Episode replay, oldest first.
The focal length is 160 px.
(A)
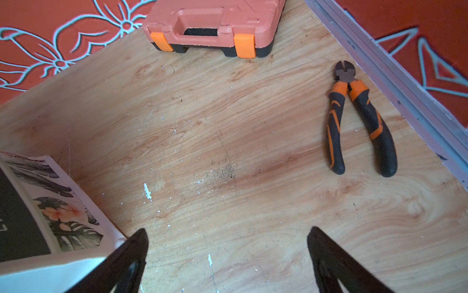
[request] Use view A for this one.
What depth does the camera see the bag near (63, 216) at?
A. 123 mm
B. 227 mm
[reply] B
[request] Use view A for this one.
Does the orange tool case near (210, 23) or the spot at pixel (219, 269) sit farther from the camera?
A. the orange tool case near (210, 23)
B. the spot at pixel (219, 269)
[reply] A
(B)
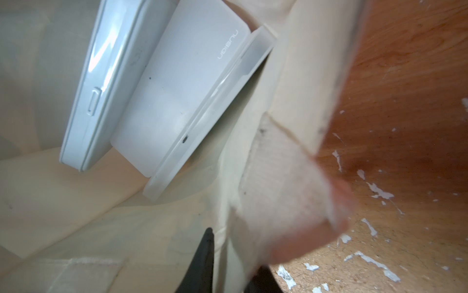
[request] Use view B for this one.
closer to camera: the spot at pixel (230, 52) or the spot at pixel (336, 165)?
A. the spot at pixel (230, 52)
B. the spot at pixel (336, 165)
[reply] A
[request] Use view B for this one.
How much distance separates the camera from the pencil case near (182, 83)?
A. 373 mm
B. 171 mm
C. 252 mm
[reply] B
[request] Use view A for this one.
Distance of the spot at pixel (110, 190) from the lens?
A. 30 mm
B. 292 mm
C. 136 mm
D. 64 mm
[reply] B
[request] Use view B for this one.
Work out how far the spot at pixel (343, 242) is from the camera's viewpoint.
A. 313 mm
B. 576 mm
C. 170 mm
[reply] C
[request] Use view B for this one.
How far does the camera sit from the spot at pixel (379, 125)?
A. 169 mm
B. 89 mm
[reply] A
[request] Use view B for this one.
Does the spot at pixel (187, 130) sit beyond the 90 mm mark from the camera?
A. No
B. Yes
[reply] B
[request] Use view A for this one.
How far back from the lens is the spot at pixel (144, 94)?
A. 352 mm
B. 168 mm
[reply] A
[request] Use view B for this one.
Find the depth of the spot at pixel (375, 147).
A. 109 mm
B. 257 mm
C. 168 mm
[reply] C
